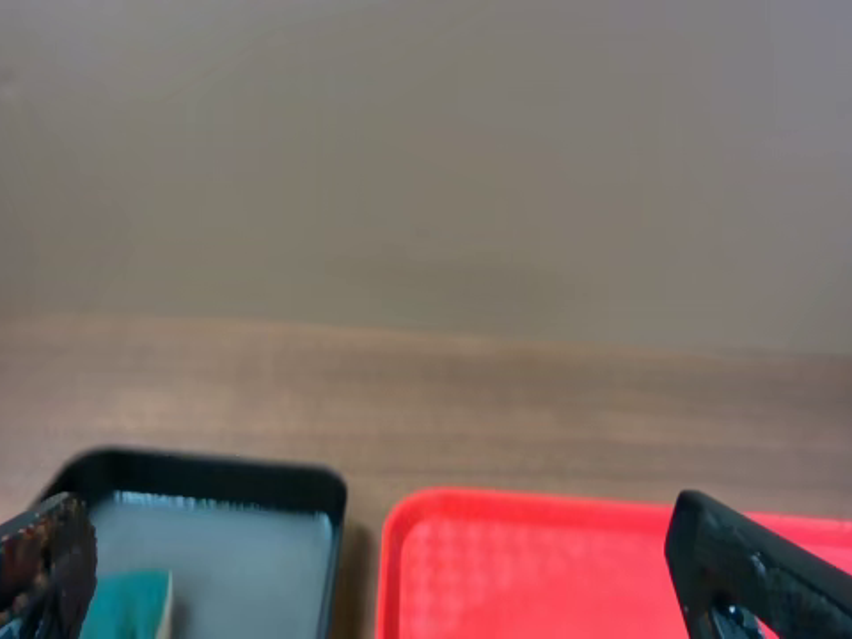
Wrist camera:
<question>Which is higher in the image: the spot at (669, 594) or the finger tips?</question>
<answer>the finger tips</answer>
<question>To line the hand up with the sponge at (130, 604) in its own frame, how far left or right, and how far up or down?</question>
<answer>left by 0.129 meters; down by 0.187 meters</answer>
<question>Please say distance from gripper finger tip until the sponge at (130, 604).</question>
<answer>0.261 meters</answer>
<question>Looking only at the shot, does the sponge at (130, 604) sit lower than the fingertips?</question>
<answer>yes</answer>
